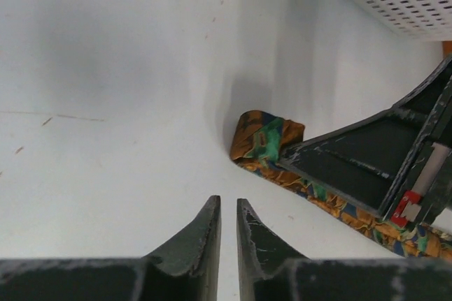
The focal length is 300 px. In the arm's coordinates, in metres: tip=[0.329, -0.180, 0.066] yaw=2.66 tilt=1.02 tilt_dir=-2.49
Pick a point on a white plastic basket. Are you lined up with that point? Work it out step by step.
White plastic basket: at (426, 20)
Where the gripper would land if lowered straight down: (175, 194)
Offset right in the picture ≈ 0.243 m
Offset up in the picture ≈ 0.163 m
Picture right, in the arm's axes = (cos(yaw), sin(yaw)) = (cos(2.66), sin(2.66)) = (-0.886, 0.463)
Picture up, in the arm's axes = (-sin(yaw), cos(yaw)) = (-0.463, -0.886)
Move = offset right × picture right + offset up × picture up = 0.243 × (-0.886, 0.463) + 0.163 × (-0.463, -0.886) = (-0.291, -0.032) m
Goal = tip + move = (0.329, -0.180) + (-0.291, -0.032) = (0.038, -0.212) m
Length of the move = √((-0.291)² + (-0.032)²) = 0.293 m
Lined up (within 0.02 m)? 0.293 ≥ 0.02, so no
